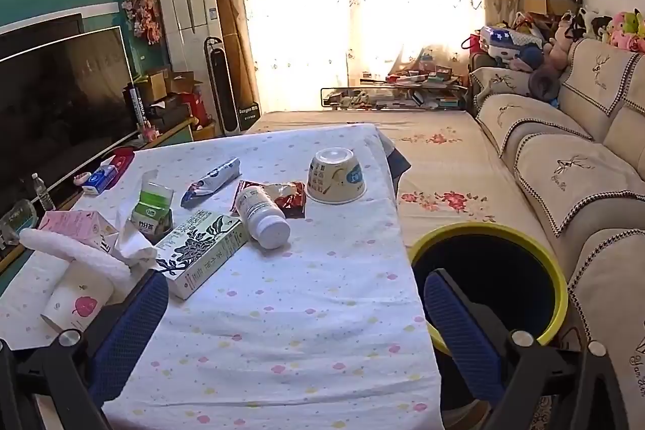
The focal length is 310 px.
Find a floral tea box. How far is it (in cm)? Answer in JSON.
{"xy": [196, 249], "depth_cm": 32.9}
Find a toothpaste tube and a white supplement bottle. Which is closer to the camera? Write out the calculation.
Toothpaste tube: at (223, 173), depth ≈ 50.8 cm
White supplement bottle: at (266, 223), depth ≈ 34.7 cm
Depths: 34.7 < 50.8
Closer to the camera: white supplement bottle
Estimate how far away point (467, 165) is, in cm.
147.1
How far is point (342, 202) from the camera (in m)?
0.424
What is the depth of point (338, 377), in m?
0.212
